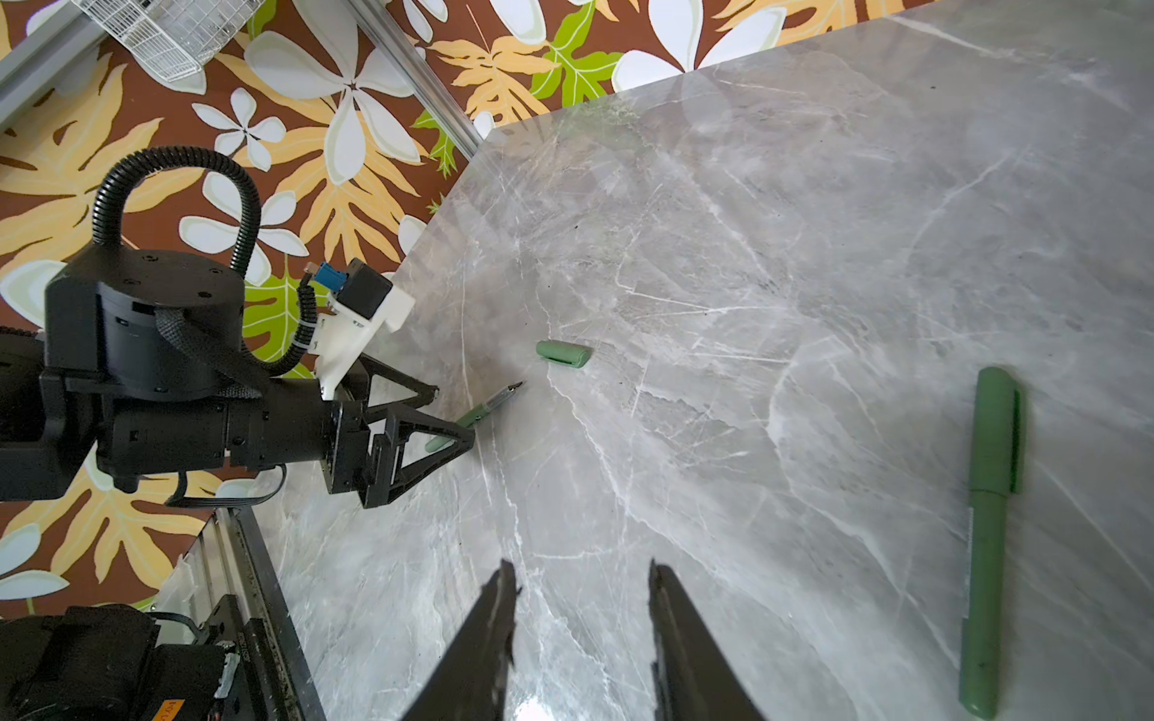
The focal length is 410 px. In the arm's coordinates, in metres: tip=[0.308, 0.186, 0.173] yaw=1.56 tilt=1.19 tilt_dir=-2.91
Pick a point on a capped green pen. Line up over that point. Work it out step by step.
Capped green pen: at (989, 530)
Where the gripper would land: (741, 643)
Error right in the image ≈ 0.114 m
Error up in the image ≈ 0.031 m
Image right, in the arm's axes = (cos(yaw), sin(yaw)) = (cos(1.56), sin(1.56)) = (0.011, 1.000)
Image up, in the arm's axes = (-sin(yaw), cos(yaw)) = (-1.000, 0.011)
Move = error right × image right + error up × image up = 0.114 × (0.011, 1.000) + 0.031 × (-1.000, 0.011) = (-0.030, 0.114) m
Target = tip + move = (0.308, 0.186) + (-0.030, 0.114) = (0.278, 0.300) m
Distance to move = √((-0.030)² + 0.114²) = 0.118 m
Lined up before moving (within 0.02 m)? 0.118 ≥ 0.02, so no
